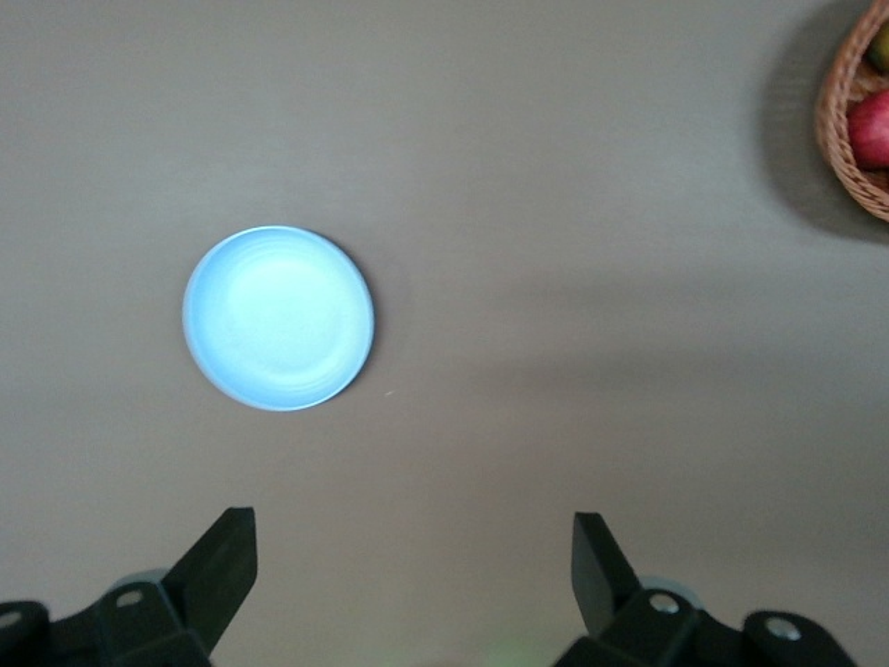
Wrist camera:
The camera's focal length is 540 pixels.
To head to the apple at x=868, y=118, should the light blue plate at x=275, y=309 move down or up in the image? up
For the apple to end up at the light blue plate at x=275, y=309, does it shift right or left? left
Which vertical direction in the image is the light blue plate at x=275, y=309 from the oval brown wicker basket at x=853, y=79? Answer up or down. down
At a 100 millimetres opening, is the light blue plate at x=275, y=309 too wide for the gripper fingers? yes
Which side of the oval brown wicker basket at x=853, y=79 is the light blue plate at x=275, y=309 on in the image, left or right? left
